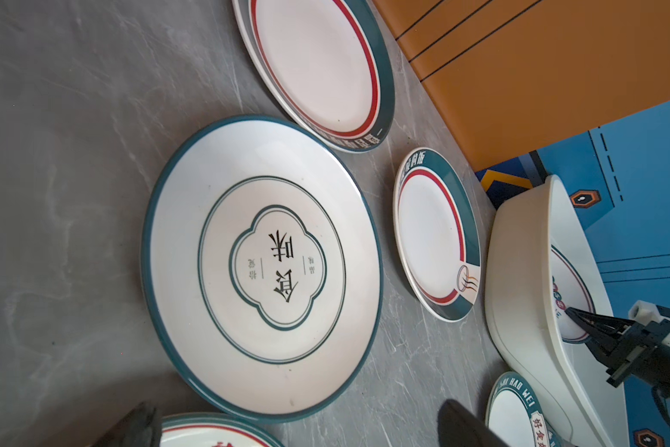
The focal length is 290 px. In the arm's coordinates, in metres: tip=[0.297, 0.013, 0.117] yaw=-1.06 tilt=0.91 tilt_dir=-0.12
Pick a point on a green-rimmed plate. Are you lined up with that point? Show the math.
Green-rimmed plate: pixel (316, 49)
Going straight down, the gripper lands at: (203, 381)
Error right in the picture ≈ 0.102 m
Error up in the picture ≈ 0.281 m
Picture right, in the arm's axes = (cos(yaw), sin(yaw)) = (cos(-1.06), sin(-1.06)) = (0.489, -0.872)
Picture up, in the arm's axes = (-sin(yaw), cos(yaw)) = (0.872, 0.489)
Move = error right × picture right + error up × picture up = 0.102 × (0.489, -0.872) + 0.281 × (0.872, 0.489) = (0.295, 0.048) m
New position = tip + move = (0.297, 0.013) + (0.295, 0.048) = (0.592, 0.061) m
Length of the move = √(0.295² + 0.048²) = 0.299 m
Lined up (within 0.02 m)? 0.299 ≥ 0.02, so no
